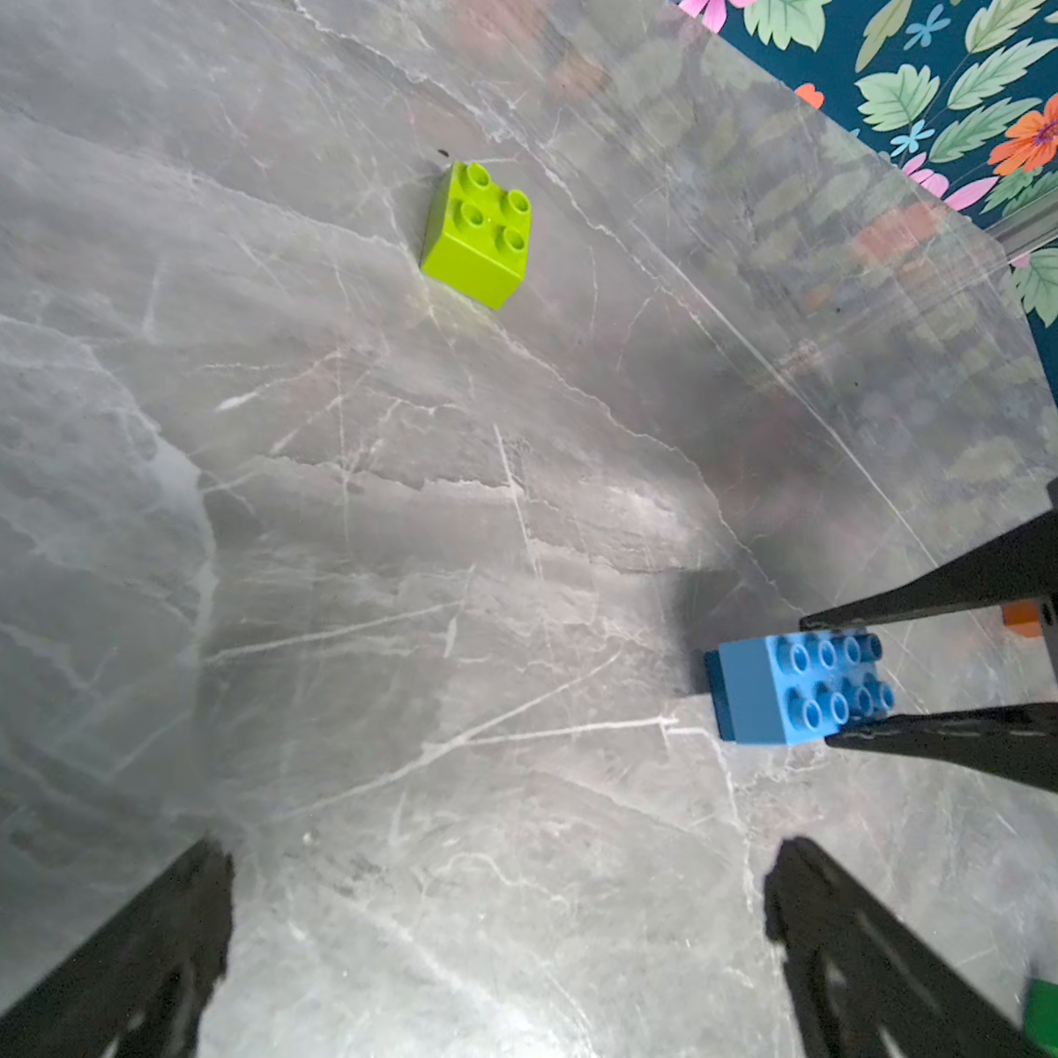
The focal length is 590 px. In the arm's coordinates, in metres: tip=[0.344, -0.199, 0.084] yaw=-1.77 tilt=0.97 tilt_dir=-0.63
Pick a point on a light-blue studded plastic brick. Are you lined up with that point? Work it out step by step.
Light-blue studded plastic brick: pixel (793, 685)
Spot straight below the gripper: (371, 838)
Gap right in the picture ≈ 0.127 m
Gap up in the picture ≈ 0.040 m
Picture right, in the arm's axes = (cos(yaw), sin(yaw)) = (cos(-1.77), sin(-1.77)) = (-0.198, -0.980)
Picture up, in the arm's axes = (-sin(yaw), cos(yaw)) = (0.980, -0.198)
Move = gap right * picture right + gap up * picture up = 0.127 * (-0.198, -0.980) + 0.040 * (0.980, -0.198) = (0.014, -0.132) m
New position = tip + move = (0.344, -0.199) + (0.014, -0.132) = (0.358, -0.331) m
Length of the move = sqrt(0.014^2 + (-0.132)^2) = 0.133 m
Lined up (within 0.02 m)? 0.133 >= 0.02, so no
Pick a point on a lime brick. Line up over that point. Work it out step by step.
Lime brick: pixel (475, 251)
Spot straight below the gripper: (371, 838)
Gap right in the picture ≈ 0.011 m
Gap up in the picture ≈ 0.166 m
Picture right, in the arm's axes = (cos(yaw), sin(yaw)) = (cos(-1.77), sin(-1.77)) = (-0.198, -0.980)
Picture up, in the arm's axes = (-sin(yaw), cos(yaw)) = (0.980, -0.198)
Move = gap right * picture right + gap up * picture up = 0.011 * (-0.198, -0.980) + 0.166 * (0.980, -0.198) = (0.161, -0.044) m
New position = tip + move = (0.344, -0.199) + (0.161, -0.044) = (0.505, -0.243) m
Length of the move = sqrt(0.161^2 + (-0.044)^2) = 0.167 m
Lined up before moving (within 0.02 m)? 0.167 >= 0.02, so no
